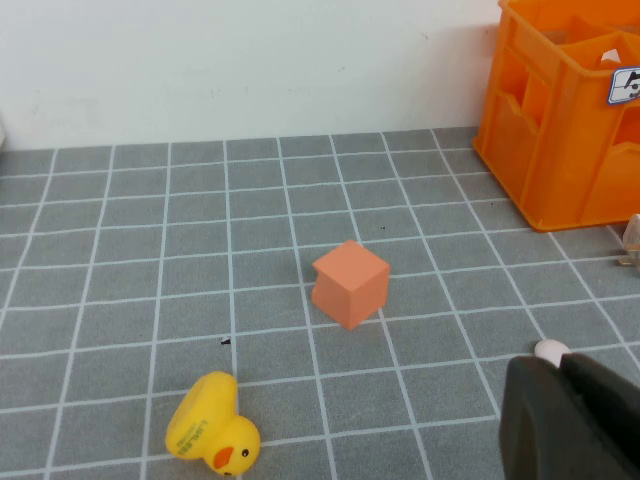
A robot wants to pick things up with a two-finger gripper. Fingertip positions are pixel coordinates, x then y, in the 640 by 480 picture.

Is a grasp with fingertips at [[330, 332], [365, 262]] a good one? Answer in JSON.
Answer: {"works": true}

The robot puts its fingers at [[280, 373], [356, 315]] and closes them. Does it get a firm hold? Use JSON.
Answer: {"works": false, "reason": "finger_hits_object"}

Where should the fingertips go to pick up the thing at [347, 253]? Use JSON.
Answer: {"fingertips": [[311, 277], [390, 313]]}

